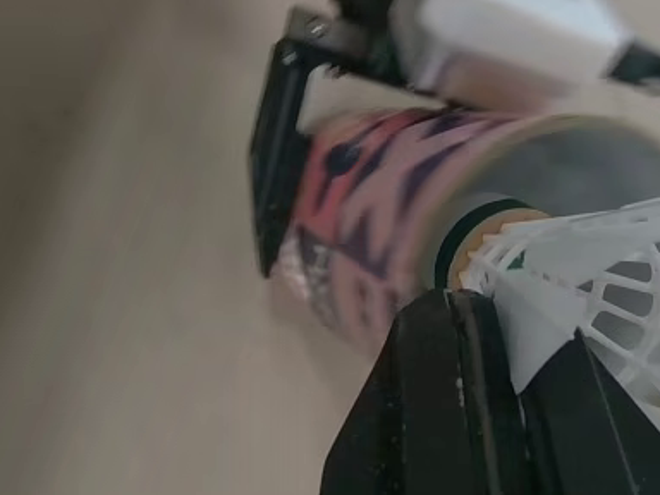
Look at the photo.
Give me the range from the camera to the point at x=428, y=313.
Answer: About 0.078 metres.
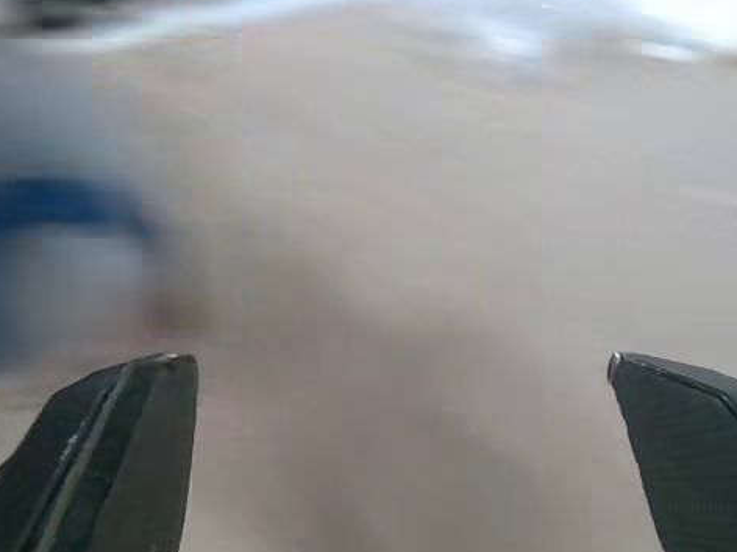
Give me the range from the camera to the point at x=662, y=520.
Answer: About 0.087 metres.
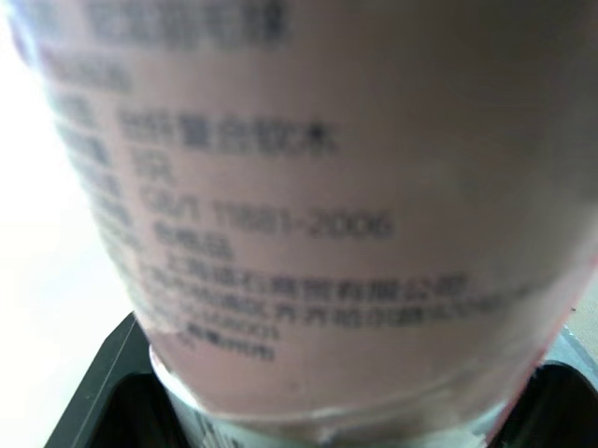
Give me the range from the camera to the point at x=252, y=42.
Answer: About 0.036 metres.
